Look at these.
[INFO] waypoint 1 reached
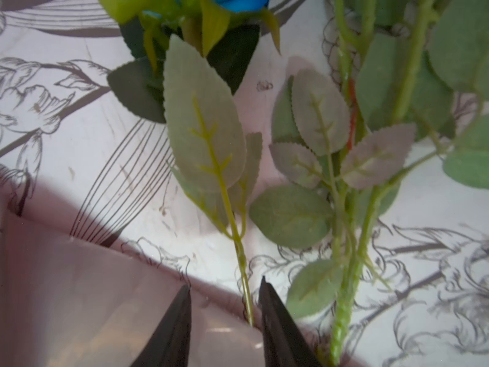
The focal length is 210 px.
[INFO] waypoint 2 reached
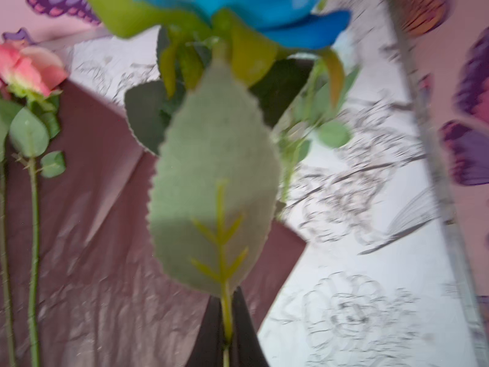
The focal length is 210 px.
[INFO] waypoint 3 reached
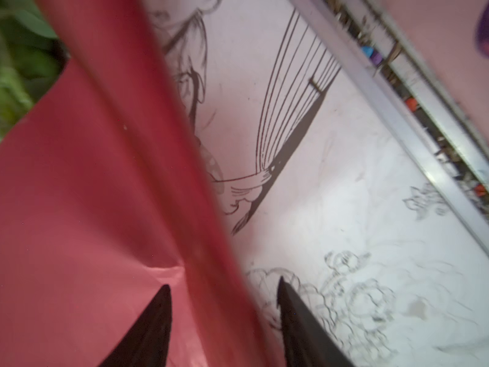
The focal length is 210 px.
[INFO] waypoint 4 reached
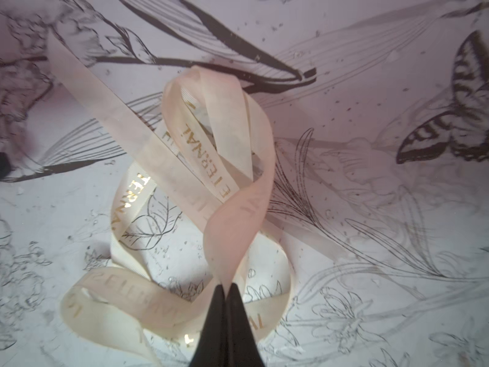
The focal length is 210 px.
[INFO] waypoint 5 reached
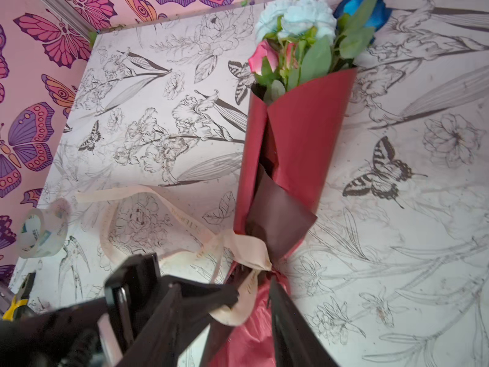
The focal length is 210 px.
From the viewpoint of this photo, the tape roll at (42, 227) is 16.2 in away.
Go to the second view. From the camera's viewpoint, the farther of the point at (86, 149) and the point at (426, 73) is the point at (426, 73).
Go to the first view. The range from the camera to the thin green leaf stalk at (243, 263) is 4.6 in.
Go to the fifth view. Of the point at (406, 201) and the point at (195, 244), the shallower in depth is the point at (406, 201).
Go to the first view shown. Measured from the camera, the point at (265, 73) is 4.2 in away.
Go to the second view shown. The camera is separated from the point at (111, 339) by 10.6 in.
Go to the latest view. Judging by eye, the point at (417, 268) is 10.2 in from the camera.
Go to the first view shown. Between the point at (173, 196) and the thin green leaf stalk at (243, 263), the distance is 2.1 in.
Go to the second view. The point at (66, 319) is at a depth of 10.6 in.
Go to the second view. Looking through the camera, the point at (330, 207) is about 11.4 in away.
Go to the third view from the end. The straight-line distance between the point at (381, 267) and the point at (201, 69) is 6.0 in.
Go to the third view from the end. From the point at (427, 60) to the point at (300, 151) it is 4.5 in.
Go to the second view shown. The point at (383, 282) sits 11.2 in from the camera.
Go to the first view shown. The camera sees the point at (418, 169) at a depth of 4.5 in.
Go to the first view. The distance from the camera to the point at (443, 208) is 4.6 in.
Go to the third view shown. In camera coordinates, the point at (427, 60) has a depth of 5.9 in.
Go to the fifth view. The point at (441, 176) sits 10.6 in from the camera.
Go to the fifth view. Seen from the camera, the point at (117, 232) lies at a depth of 15.9 in.
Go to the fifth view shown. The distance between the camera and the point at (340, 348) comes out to 10.4 in.
